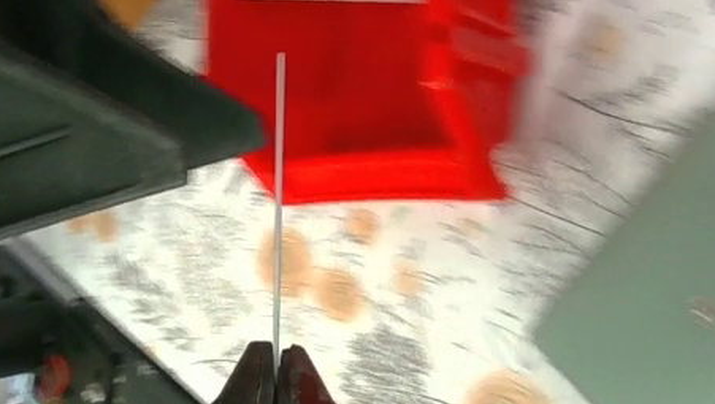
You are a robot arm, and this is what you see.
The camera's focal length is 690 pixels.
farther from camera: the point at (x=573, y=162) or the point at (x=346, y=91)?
The point at (x=346, y=91).

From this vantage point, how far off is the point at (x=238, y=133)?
Roughly 234 mm.

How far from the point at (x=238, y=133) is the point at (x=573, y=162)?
Roughly 140 mm.

